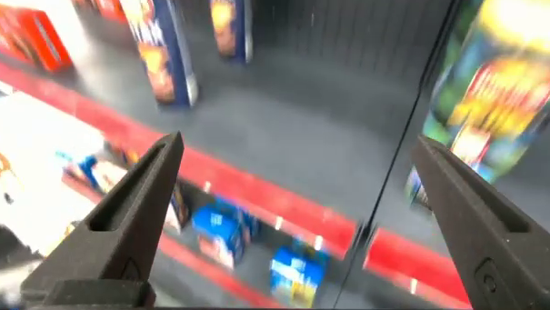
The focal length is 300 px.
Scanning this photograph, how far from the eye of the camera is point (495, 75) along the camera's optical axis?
0.780 feet

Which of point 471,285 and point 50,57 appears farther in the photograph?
point 50,57

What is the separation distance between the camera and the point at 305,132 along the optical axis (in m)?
0.398

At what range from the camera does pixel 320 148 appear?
0.378m

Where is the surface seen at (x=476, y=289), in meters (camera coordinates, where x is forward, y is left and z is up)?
(0.085, -0.057, -0.038)

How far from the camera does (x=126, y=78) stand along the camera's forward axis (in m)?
0.483

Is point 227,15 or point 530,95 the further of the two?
point 227,15

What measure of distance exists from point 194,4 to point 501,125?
59.1 cm

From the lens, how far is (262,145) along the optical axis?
0.385 m

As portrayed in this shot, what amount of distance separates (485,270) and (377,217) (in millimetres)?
240

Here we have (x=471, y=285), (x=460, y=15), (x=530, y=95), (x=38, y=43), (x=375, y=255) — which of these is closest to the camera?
(x=471, y=285)

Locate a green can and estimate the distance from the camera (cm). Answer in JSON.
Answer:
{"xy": [498, 88], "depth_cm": 24.2}

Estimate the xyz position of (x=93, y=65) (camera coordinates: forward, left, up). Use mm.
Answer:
(515, 316, 157)

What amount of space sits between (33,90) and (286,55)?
0.439 metres

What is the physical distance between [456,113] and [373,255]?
16.3 cm

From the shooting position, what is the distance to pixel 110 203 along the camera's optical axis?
8.5 cm

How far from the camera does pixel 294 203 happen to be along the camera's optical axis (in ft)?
1.099

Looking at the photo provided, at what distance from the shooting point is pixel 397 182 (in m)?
0.342
